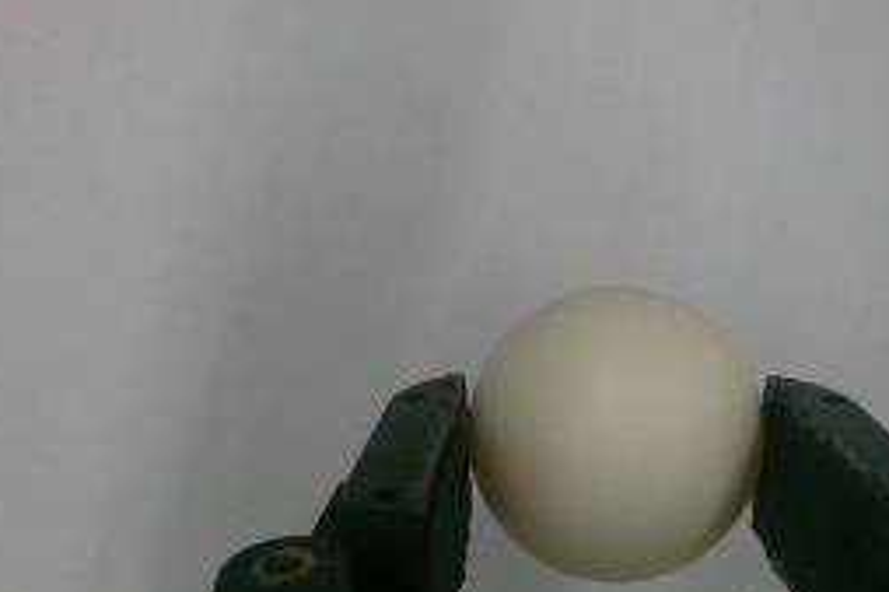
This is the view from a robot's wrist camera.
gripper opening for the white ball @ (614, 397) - 3 centimeters
